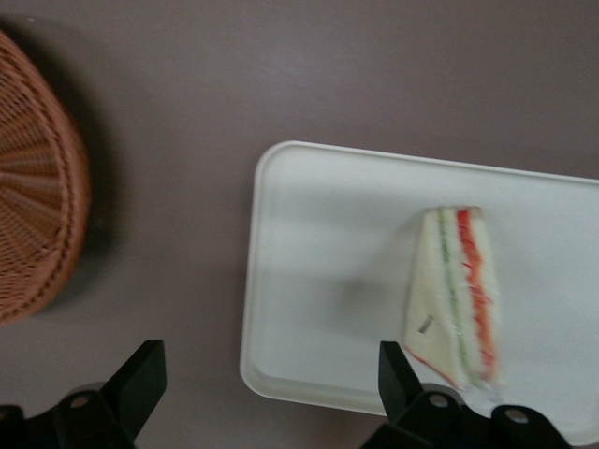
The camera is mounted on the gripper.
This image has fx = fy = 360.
the basket at (44,177) from gripper fingertips - 301mm.
